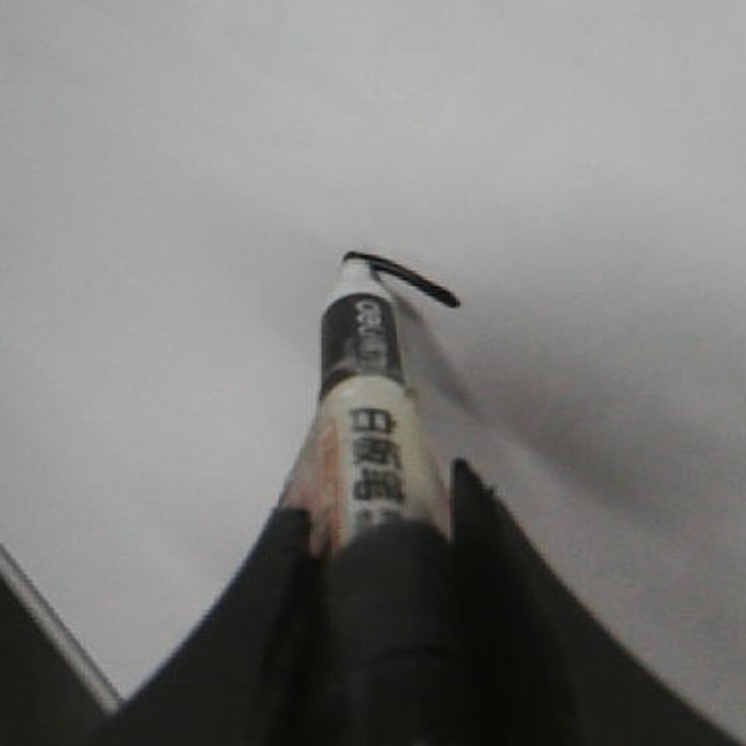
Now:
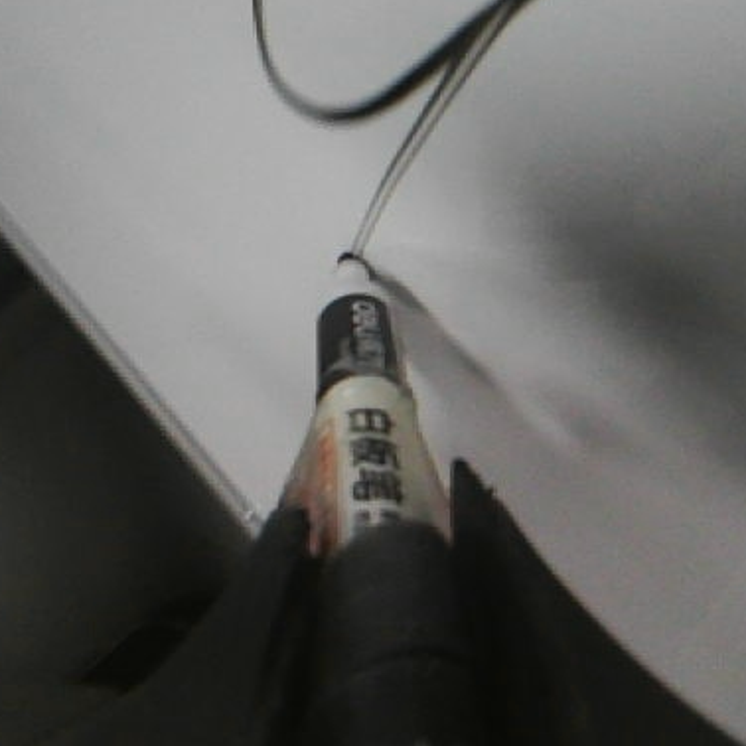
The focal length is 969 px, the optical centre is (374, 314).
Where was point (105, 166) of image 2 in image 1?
[101, 478]
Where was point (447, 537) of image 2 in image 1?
on the gripper
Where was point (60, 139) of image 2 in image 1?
[55, 449]
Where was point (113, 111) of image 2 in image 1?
[119, 436]
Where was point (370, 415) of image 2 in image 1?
moved
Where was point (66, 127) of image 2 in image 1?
[64, 441]
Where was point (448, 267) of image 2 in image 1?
hidden
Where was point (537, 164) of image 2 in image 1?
hidden
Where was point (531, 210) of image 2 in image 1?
hidden
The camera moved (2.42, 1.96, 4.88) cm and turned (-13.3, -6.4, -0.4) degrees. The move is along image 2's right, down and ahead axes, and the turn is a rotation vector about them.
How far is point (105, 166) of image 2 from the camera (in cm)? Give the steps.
Match in image 1: (101, 478)
Lens distortion: small
Without the rotation = (101, 478) rotated by (13.3, 6.4, 0.4) degrees = (217, 249)
Shift in x = 217 - 105 = 112 px
Pixels from centre = 217 - 374 = -157 px
Depth = (focal length · move right - pixels from centre · move ahead) / shift = (969 · 2.42 - (-157) · 4.88) / 112 = (2344.98 - (-766.16)) / 112 = 3111.14 / 112 = 27.8 cm
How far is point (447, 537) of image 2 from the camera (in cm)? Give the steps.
Match in image 1: it moves with the camera, so can't triangulate
Estimated depth ≈ 10.3 cm
